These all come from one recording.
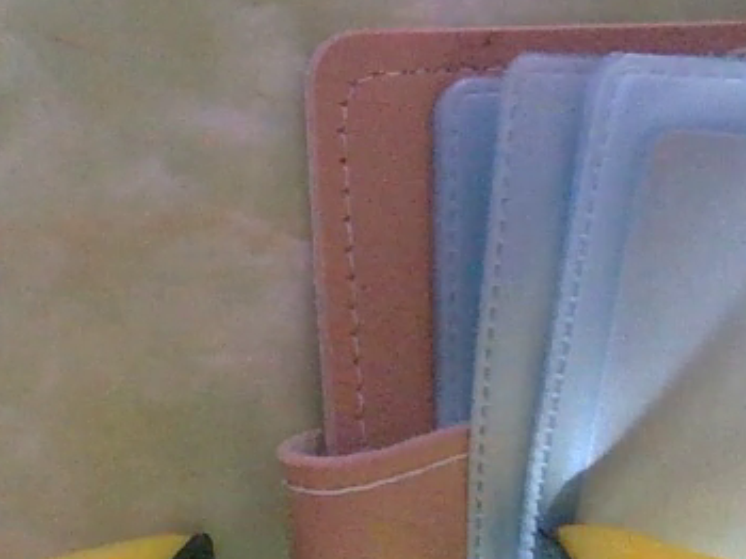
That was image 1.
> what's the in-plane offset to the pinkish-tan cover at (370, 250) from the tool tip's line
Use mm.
1 left, 32 up
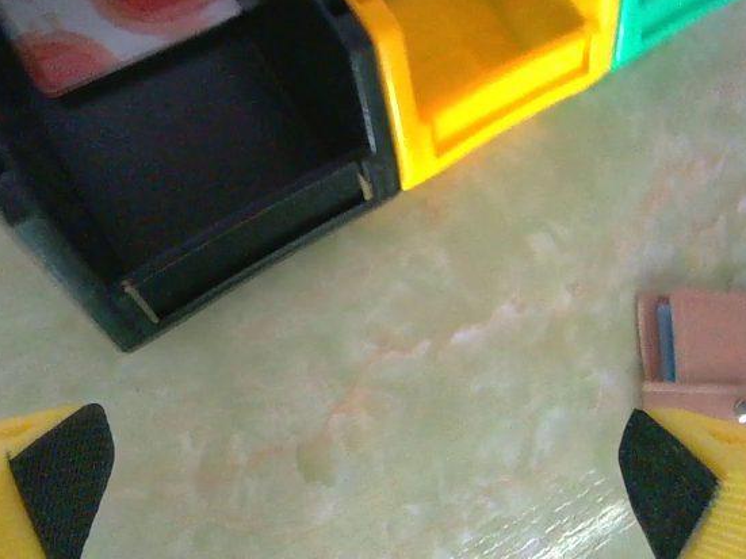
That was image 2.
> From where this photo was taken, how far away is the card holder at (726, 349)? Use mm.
239
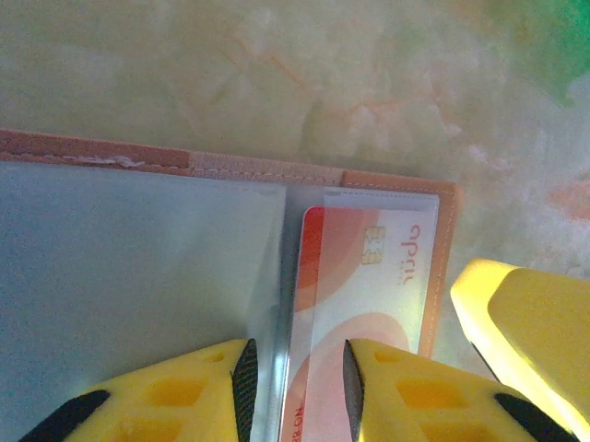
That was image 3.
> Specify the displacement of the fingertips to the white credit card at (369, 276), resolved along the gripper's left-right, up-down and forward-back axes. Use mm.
20 right, 6 up, 17 forward
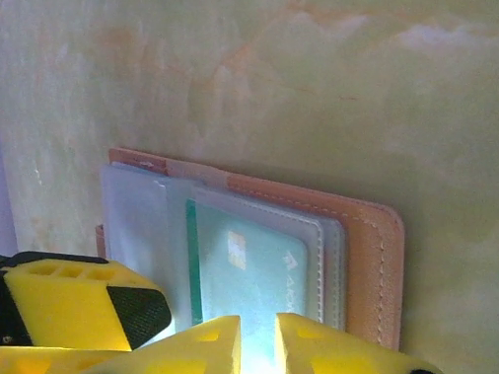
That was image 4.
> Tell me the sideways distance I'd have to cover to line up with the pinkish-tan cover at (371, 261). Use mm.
26 right
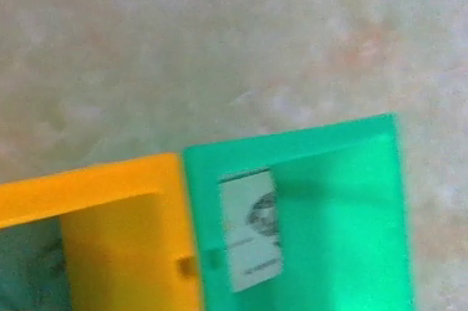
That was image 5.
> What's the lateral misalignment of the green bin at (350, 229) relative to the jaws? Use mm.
87 right
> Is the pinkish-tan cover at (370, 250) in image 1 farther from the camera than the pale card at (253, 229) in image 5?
no
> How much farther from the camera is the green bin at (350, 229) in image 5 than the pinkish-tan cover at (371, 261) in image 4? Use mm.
145
